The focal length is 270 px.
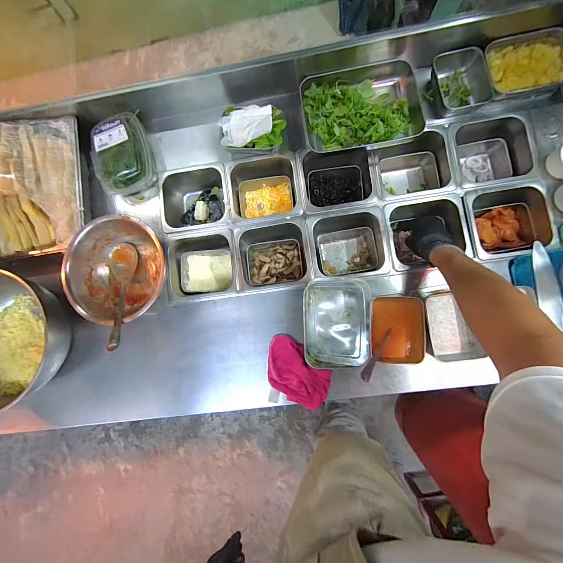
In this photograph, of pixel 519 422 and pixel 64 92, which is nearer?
pixel 519 422

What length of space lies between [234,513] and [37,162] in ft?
5.499

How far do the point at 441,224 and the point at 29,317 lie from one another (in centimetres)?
104.2

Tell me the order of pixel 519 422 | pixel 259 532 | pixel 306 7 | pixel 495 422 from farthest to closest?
pixel 306 7
pixel 259 532
pixel 495 422
pixel 519 422

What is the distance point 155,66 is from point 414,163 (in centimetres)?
171.8

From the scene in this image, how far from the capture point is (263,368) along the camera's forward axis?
611mm

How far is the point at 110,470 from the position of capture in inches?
55.90

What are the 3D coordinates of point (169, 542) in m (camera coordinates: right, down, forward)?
(-0.577, 1.342, 1.374)

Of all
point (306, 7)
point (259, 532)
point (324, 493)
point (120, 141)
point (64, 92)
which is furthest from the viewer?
point (306, 7)

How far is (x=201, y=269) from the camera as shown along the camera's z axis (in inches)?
28.43

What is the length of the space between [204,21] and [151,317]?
186.5 cm

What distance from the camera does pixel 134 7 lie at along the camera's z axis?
4.795 ft

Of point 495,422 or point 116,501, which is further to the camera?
point 116,501

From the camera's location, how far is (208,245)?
74.6 centimetres

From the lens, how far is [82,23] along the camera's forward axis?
141.8 cm

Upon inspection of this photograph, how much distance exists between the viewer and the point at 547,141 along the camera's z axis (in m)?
0.599

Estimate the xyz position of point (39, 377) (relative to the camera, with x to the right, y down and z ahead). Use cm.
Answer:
(-51.9, 20.6, 57.3)

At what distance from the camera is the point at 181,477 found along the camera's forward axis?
139.3 cm

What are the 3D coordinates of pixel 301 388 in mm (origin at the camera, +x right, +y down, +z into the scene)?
(43, 226, 566)

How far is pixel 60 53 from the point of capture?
0.672 metres

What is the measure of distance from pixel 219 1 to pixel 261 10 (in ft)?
0.785

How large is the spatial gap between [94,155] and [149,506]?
1.689m

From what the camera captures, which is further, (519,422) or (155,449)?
(155,449)
